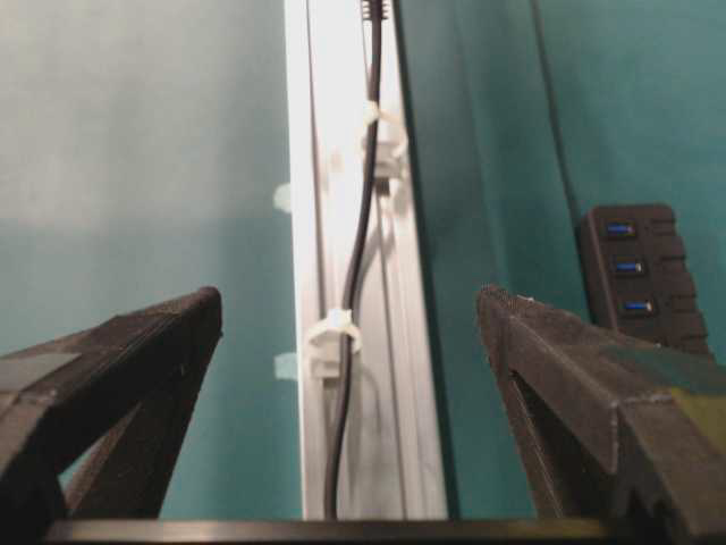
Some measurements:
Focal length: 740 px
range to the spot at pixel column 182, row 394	13 cm
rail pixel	column 342, row 112
